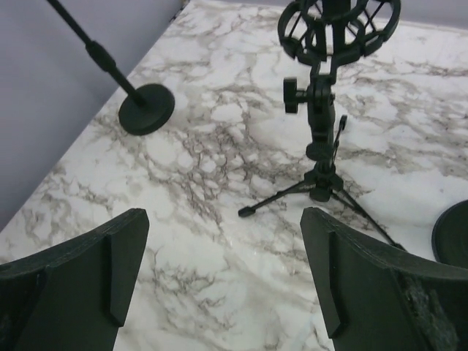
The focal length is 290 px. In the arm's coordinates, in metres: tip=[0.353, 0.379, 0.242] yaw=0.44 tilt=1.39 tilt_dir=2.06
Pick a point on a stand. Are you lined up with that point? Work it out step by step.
Stand: pixel (147, 109)
Where the gripper would land, going straight down: (284, 282)
Offset right in the image ≈ -0.210 m
Offset up in the image ≈ 0.299 m
Image right, in the arm's axes = (cos(yaw), sin(yaw)) = (cos(0.44), sin(0.44)) = (0.905, 0.426)
Image up, in the arm's axes = (-sin(yaw), cos(yaw)) = (-0.426, 0.905)
Move = offset right × image right + offset up × image up = -0.210 × (0.905, 0.426) + 0.299 × (-0.426, 0.905) = (-0.317, 0.181) m
New position = tip + move = (0.353, 0.379) + (-0.317, 0.181) = (0.036, 0.560) m
Length of the move = √((-0.317)² + 0.181²) = 0.365 m
Lined up (within 0.02 m)? 0.365 ≥ 0.02, so no
